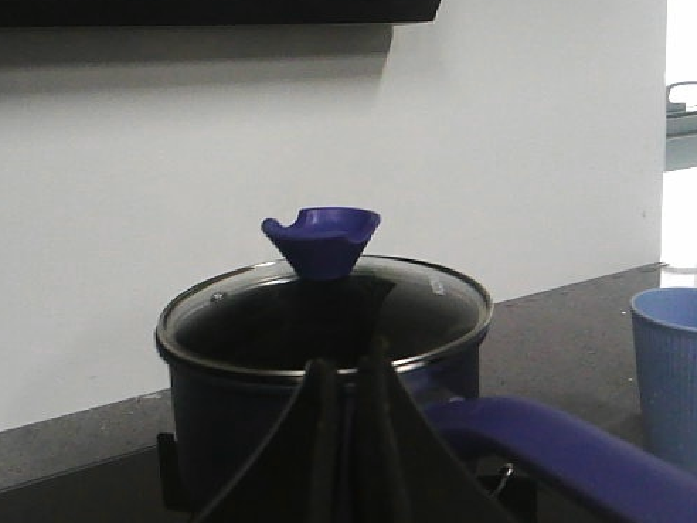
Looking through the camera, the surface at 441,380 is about 312 millimeters away.
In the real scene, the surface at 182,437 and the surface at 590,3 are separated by 643 millimeters, point to point.
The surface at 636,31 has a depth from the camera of 786 millimeters.
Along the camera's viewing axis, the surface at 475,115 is 719 millimeters out.
